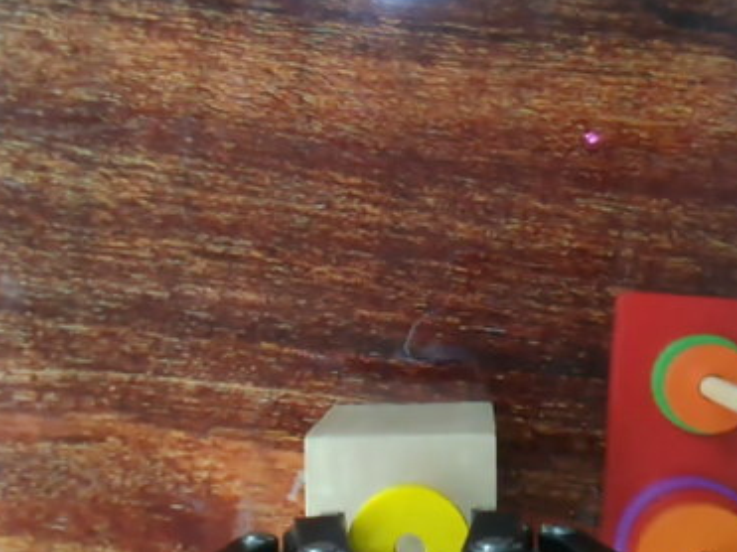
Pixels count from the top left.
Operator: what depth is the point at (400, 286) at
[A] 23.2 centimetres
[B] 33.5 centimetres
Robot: [B] 33.5 centimetres
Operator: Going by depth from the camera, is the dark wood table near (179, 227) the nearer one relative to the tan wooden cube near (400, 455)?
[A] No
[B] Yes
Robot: [A] No
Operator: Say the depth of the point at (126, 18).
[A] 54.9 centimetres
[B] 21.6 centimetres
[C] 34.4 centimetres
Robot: [C] 34.4 centimetres
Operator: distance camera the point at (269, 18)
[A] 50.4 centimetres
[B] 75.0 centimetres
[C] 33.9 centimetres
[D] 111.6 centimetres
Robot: [C] 33.9 centimetres
